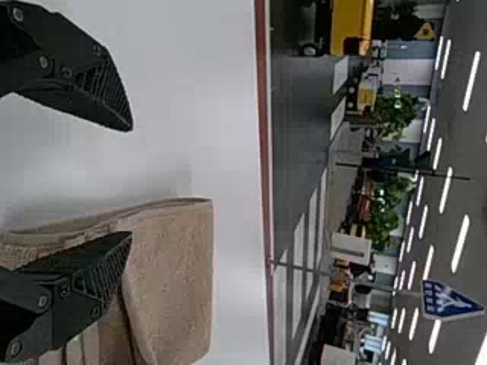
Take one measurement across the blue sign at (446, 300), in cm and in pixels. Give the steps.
Real span ≈ 44.2 cm
Edges: (423, 300), (472, 300)
Apparent span = 472 - 423 = 49 px
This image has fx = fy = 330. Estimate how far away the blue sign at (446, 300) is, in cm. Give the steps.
Depth = focal length · real span / apparent span = 330 · 44.2 / 49 = 297.7 cm
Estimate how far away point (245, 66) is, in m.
0.507
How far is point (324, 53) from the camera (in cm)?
388.5
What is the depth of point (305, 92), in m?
4.398
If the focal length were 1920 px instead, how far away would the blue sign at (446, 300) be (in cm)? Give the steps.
Depth = focal length · real span / apparent span = 1920 · 44.2 / 49 = 1731.9 cm
